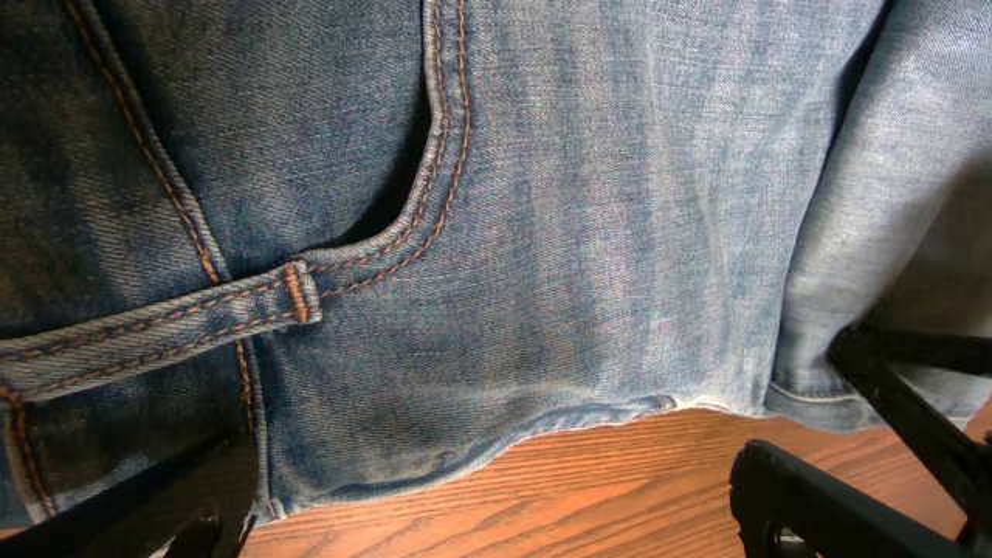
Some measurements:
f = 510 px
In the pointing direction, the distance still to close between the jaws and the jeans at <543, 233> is 5.3 centimeters.
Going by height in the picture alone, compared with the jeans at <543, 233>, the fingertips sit lower.
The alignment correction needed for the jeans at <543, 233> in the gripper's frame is 1.3 centimeters right and 2.5 centimeters up.
